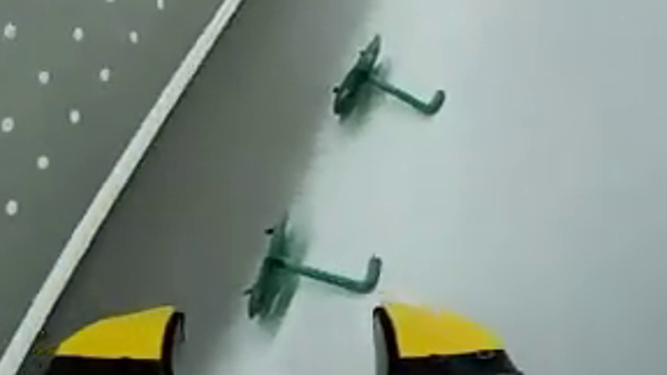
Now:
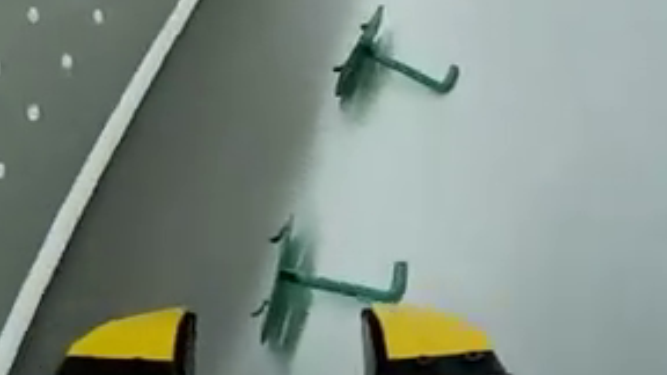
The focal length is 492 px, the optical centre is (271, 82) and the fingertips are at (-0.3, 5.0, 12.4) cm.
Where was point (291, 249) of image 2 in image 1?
[285, 241]
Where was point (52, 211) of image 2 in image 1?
[63, 240]
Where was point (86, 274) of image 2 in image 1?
[92, 288]
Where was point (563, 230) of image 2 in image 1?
[534, 238]
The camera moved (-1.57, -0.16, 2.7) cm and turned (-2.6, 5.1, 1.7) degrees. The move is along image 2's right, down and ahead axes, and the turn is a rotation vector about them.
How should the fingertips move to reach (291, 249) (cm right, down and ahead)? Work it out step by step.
In image 1: (285, 241)
Lens distortion: small
Corrected for the turn = (285, 241) rotated by (2.6, -5.1, -1.7) degrees = (246, 217)
Shift in x = 246 - 291 = -45 px
Pixels from centre = 246 - 271 = -25 px
Depth = (focal length * move right - pixels from centre * move ahead) / shift = (492 * (-1.57) - (-25) * 2.7) / (-45) = (-772.44 - (-67.5)) / (-45) = -704.94 / (-45) = 15.7 cm
Right of the camera ~ 0.6 cm
Down from the camera ~ 5.5 cm
From the fingertips = (right, down, depth) - fingertips = (0.6, 5.5, 15.7) - (-0.3, 5.0, 12.4) = (0.9, 0.5, 3.3) cm
Between the fingers? no
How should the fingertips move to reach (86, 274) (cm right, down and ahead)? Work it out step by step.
In image 1: (92, 288)
Lens distortion: too large to triangulate
Depth by eye ~ 17.2 cm
Right of the camera ~ -7.2 cm
Down from the camera ~ 7.5 cm
From the fingertips = (right, down, depth) - fingertips = (-7.2, 7.5, 17.2) - (-0.3, 5.0, 12.4) = (-6.9, 2.5, 4.8) cm
Between the fingers? no
